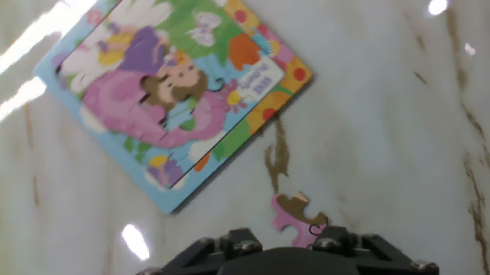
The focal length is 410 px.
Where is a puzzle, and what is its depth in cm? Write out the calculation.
Position in the image: (170, 71)
Endpoints: (100, 0), (240, 144)
Size in the image = √((240 − 100)² + (144 − 0)²) = 201 px
Real size ≈ 14.7 cm
Distance from the camera = focal length × real size / size in the image = 410 × 14.7 / 201 = 30.0 cm
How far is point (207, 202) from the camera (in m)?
0.300
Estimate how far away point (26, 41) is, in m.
0.309
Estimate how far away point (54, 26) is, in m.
0.308
